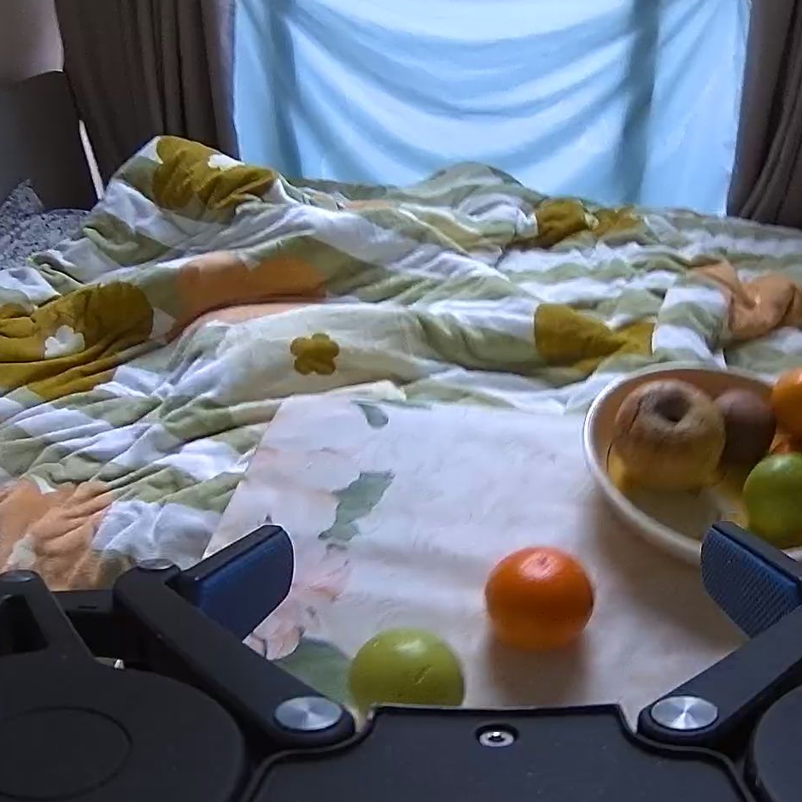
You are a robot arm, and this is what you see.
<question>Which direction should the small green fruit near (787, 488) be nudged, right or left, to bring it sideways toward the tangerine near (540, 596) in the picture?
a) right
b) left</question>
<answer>b) left</answer>
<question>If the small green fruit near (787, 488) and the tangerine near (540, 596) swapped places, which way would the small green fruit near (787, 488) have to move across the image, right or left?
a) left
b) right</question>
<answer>a) left</answer>
